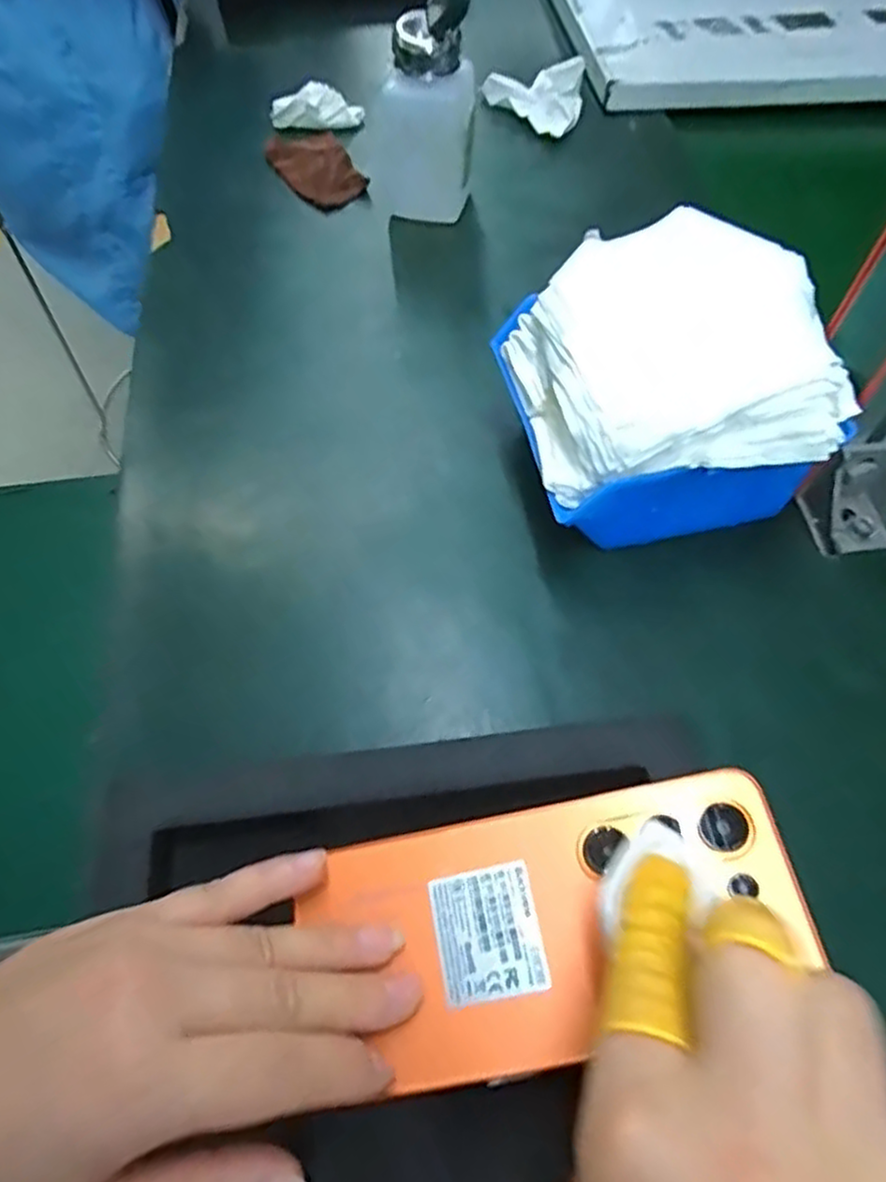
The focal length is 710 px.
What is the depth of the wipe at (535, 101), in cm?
54.2
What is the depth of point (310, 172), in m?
0.507
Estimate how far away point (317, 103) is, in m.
0.521
